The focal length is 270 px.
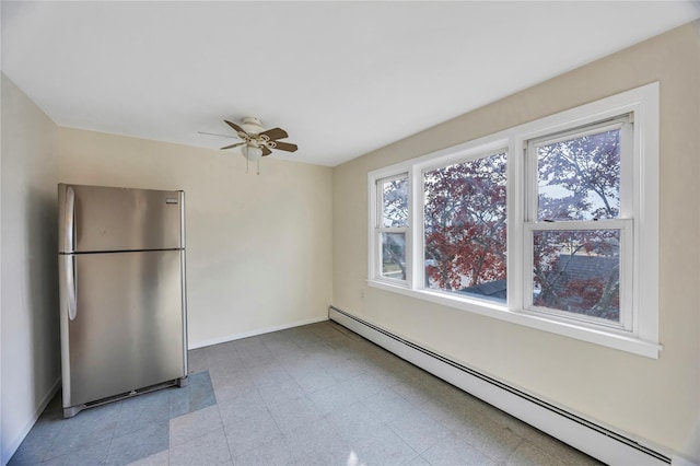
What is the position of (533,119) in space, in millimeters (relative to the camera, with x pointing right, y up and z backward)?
(1319, 815, -1917)

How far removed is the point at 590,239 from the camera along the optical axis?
5.67 feet

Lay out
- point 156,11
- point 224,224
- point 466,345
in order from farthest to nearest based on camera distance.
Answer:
point 224,224 → point 466,345 → point 156,11

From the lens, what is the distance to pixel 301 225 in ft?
13.1

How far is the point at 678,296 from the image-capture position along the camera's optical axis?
4.45ft

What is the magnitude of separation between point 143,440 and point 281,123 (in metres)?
2.67

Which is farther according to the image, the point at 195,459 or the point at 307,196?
the point at 307,196

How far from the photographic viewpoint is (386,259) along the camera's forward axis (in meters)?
3.45

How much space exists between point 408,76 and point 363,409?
8.14 ft

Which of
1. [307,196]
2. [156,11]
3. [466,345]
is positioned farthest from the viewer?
[307,196]

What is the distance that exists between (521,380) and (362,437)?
122 centimetres

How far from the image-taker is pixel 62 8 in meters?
1.24

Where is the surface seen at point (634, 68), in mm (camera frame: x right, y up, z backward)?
(1595, 922, -1490)

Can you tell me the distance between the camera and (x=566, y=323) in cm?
176

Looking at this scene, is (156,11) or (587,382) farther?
(587,382)

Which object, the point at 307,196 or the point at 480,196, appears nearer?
the point at 480,196

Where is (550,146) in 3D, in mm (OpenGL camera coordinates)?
(1454, 630, -1929)

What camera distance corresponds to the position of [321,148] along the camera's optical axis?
3.30 metres

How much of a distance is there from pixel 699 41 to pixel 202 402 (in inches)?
152

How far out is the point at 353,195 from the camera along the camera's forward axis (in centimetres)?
381

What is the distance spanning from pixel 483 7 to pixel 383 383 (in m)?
2.74

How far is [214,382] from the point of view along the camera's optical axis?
2.50 m

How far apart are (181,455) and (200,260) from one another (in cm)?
204
